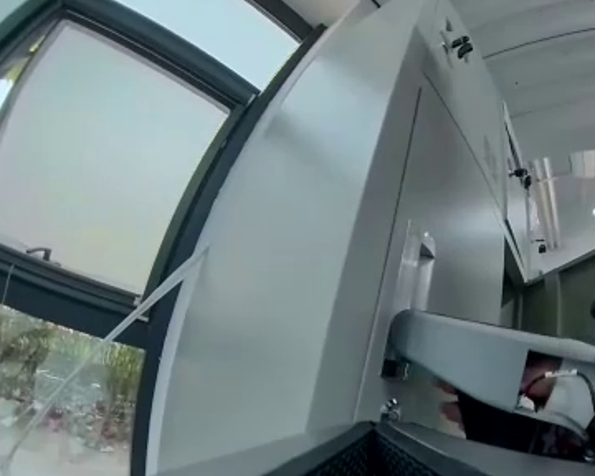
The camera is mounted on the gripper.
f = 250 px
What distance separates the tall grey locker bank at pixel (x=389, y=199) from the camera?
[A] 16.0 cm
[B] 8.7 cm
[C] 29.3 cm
A

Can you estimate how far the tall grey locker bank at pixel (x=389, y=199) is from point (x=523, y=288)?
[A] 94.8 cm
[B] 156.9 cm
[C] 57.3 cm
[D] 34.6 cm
C

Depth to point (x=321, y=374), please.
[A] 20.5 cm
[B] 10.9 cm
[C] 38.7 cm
B

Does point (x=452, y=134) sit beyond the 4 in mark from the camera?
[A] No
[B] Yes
B

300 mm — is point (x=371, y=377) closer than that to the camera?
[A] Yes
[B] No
A

